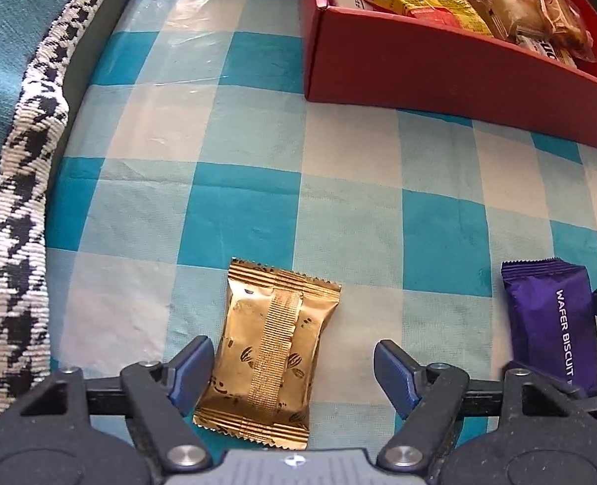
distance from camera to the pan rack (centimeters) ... Can't see any pan rack.
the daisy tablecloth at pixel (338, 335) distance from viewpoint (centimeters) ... Not found.
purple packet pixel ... (553, 322)
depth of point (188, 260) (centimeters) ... 16.7
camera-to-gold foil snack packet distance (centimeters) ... 14.6
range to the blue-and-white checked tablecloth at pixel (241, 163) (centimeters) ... 18.6
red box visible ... YES.
